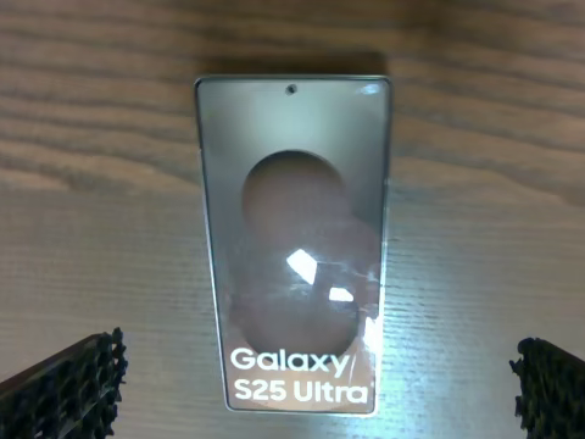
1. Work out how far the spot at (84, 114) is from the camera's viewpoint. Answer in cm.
17.4 centimetres
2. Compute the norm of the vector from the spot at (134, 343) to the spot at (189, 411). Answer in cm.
4.9 centimetres
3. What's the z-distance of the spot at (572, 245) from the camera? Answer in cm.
17.0 centimetres
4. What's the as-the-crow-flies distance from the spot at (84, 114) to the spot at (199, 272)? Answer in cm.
8.4 centimetres
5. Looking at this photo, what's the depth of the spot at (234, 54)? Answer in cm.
16.0 centimetres
